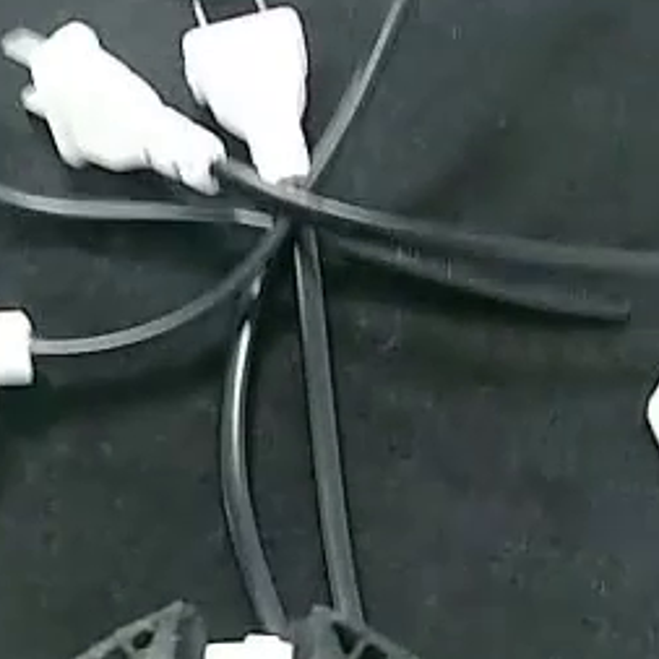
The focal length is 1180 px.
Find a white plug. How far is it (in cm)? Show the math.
Location: (248, 63)
Edge pixels: (192, 86), (306, 83)
Apparent size = sqrt((306 - 192)^2 + (86 - 83)^2) = 114 px
Real size: about 2.2 cm
Distance = focal length * real size / apparent size = 1180 * 2.2 / 114 = 22.8 cm
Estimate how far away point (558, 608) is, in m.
0.197
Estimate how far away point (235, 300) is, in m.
0.219
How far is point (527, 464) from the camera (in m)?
0.207
